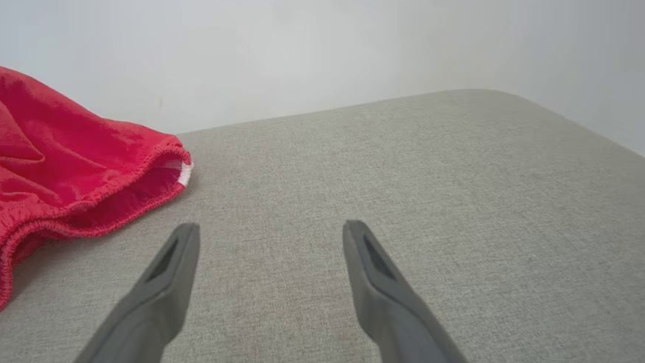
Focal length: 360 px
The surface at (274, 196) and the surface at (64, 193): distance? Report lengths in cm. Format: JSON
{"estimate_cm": 14.6}

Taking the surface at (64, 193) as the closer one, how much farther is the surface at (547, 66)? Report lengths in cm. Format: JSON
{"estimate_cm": 43.0}

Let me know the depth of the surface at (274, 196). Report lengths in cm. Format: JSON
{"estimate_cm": 27.6}

